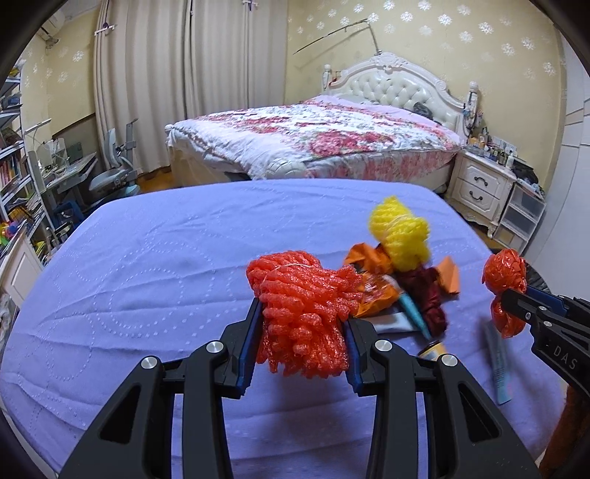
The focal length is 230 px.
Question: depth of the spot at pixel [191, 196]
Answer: about 380 millimetres

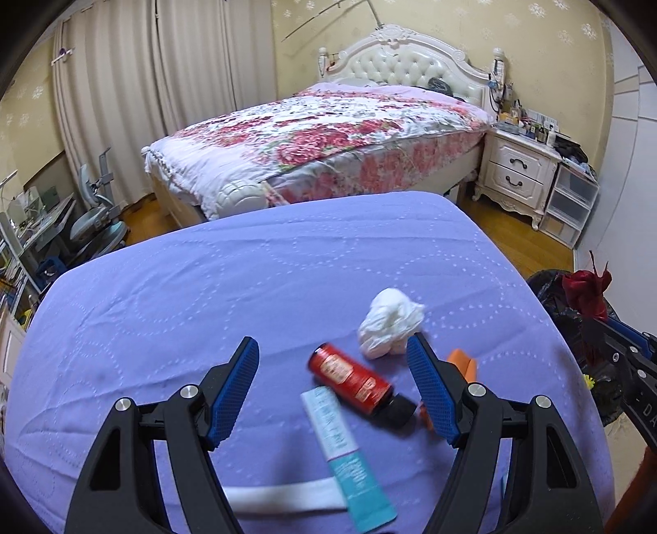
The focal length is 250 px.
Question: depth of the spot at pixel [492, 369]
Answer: about 145 millimetres

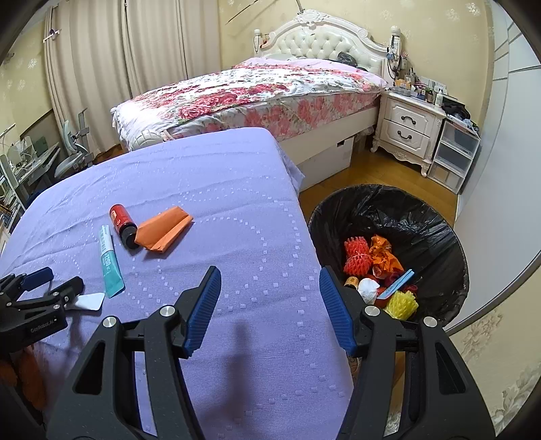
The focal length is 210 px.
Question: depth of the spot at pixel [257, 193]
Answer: about 225 millimetres

